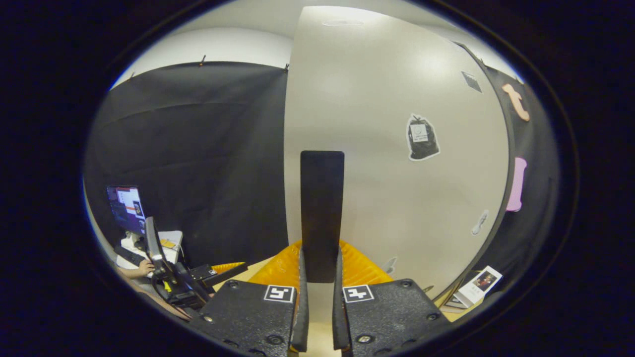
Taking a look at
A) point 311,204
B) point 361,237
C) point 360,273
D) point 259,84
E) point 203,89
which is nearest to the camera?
point 360,273

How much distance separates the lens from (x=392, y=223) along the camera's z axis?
0.457 feet

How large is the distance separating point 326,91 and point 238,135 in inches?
23.90

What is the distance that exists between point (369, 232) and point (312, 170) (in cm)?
9.2

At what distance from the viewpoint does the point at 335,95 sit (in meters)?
0.14

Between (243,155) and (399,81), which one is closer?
(399,81)

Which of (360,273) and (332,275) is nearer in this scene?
(360,273)

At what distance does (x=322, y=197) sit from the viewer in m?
0.11

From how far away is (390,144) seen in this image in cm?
13.6

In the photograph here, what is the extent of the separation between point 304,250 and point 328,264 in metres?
0.03

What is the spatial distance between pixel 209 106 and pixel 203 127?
0.373ft

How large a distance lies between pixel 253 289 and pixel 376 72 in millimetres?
237

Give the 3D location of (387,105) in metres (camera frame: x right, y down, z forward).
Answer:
(0.070, -0.089, 0.133)

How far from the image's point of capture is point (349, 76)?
0.13 metres

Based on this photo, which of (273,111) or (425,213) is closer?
(425,213)

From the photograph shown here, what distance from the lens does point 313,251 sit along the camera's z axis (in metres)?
0.12

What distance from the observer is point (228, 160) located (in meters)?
0.59

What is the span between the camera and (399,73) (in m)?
0.12

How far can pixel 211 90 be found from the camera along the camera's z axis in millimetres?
483

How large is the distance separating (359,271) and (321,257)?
45 millimetres

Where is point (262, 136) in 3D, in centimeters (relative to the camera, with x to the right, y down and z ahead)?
(-26.2, -24.6, 68.1)

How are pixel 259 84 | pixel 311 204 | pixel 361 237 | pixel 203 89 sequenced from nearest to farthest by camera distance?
pixel 311 204
pixel 361 237
pixel 203 89
pixel 259 84

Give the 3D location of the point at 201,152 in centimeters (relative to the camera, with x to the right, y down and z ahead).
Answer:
(-48.9, -14.2, 51.7)
